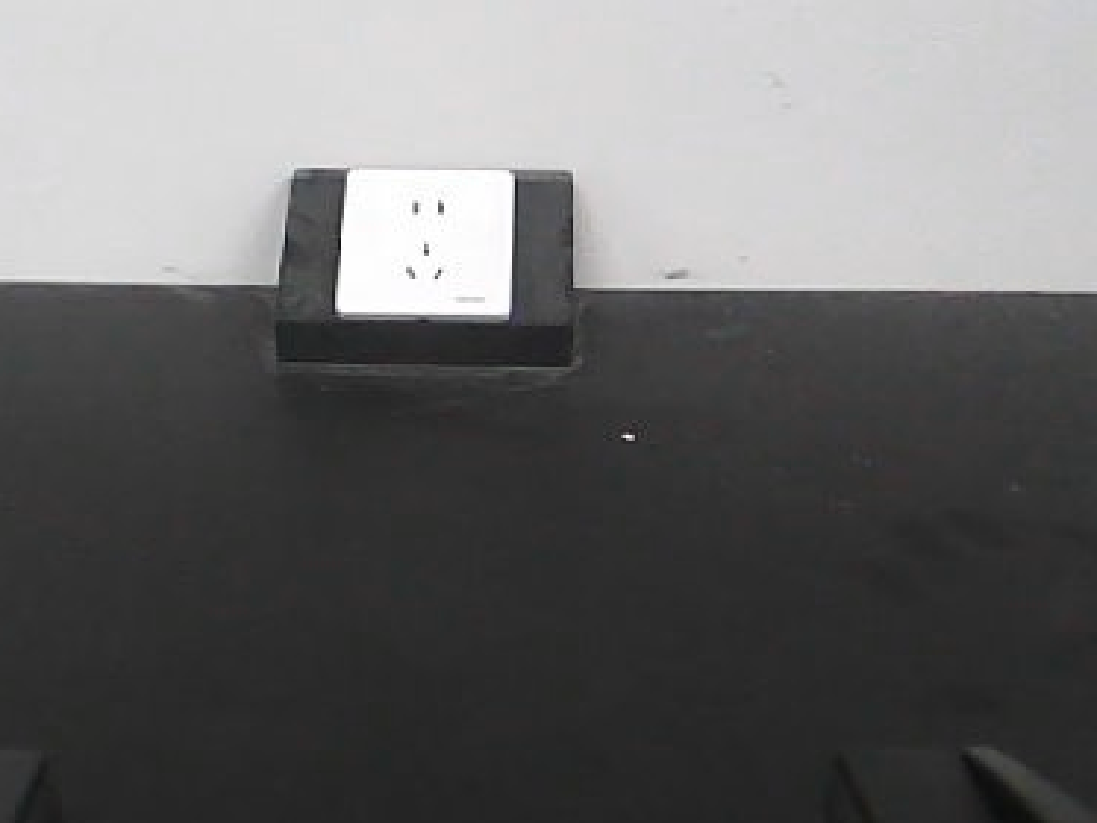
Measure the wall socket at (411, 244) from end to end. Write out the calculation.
Real span ≈ 8.5 cm
Opposite edges: (343, 243), (513, 246)
Span in pixels = √((513 - 343)² + (246 - 243)²) = 170 px
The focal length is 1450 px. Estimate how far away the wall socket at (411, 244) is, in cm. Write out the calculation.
Depth = focal length · real span / span in pixels = 1450 · 8.5 / 170 = 72.5 cm
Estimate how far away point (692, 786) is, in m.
0.486
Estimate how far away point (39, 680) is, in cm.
53.3
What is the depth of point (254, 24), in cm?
73.0
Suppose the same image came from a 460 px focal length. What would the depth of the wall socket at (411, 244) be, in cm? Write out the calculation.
Depth = focal length · real span / span in pixels = 460 · 8.5 / 170 = 23.0 cm
